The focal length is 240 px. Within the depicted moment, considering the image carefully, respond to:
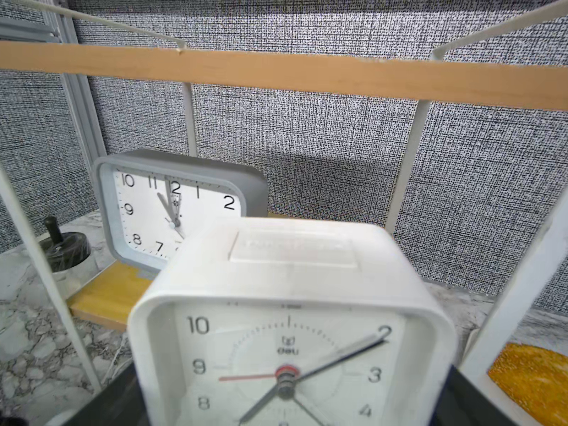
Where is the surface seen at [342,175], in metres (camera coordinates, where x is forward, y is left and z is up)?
(0.503, -0.123, 0.075)

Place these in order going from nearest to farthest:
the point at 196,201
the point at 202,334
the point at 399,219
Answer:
the point at 202,334 < the point at 196,201 < the point at 399,219

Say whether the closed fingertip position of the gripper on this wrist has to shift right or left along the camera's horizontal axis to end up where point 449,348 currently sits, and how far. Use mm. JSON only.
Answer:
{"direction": "right", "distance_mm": 38}

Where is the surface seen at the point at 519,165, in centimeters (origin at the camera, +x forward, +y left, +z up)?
(39.8, -40.1, 7.6)

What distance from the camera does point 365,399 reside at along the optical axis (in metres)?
0.070

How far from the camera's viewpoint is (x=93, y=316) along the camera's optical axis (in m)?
0.199

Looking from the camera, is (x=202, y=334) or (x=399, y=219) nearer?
(x=202, y=334)

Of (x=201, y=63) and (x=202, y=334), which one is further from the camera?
(x=201, y=63)

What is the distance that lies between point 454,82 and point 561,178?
0.514 metres

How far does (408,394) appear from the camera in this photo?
6.1 centimetres

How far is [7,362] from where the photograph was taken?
323mm

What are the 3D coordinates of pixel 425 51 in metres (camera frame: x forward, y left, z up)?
(0.378, -0.231, 0.245)

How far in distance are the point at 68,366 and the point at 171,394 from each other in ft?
1.289

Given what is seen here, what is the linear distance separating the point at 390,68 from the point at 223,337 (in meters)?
0.092

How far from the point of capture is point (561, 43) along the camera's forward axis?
319mm

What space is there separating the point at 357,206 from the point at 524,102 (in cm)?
45.1

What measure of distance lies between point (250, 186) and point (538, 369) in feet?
1.315

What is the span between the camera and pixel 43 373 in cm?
31.5

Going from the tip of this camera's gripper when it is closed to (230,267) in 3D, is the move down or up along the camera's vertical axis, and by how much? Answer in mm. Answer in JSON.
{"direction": "up", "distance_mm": 35}

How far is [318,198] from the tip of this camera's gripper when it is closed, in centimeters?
45.2

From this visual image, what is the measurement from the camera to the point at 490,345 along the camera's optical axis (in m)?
0.112

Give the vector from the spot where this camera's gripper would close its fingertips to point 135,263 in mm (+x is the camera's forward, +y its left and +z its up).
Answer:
(133, 143, 4)

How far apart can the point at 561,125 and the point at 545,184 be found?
89 mm

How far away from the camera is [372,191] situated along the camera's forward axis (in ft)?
1.617

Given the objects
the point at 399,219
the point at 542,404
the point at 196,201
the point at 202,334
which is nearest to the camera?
the point at 202,334

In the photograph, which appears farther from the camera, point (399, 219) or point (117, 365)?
point (399, 219)

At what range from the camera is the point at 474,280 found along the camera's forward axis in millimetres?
489
